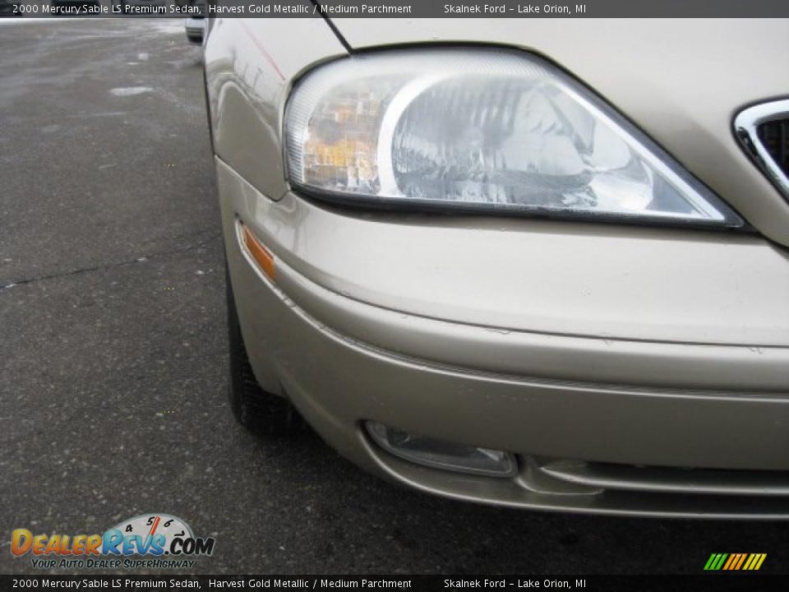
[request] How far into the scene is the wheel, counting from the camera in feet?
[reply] around 5.5 feet
